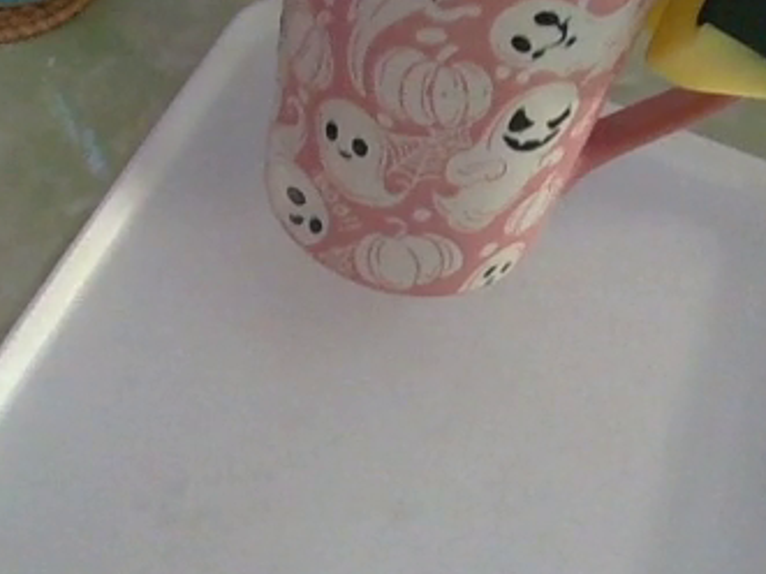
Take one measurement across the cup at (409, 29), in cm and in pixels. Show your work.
True span ≈ 8.1 cm
Opposite edges: (283, 16), (628, 52)
Apparent span = √((628 − 283)² + (52 − 16)²) = 347 px
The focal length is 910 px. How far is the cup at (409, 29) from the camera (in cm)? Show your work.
Depth = focal length × true span / apparent span = 910 × 8.1 / 347 = 21.2 cm
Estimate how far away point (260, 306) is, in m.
0.318
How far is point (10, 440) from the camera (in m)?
0.282
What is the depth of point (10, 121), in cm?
34.7
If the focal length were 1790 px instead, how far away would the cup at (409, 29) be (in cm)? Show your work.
Depth = focal length × true span / apparent span = 1790 × 8.1 / 347 = 41.8 cm
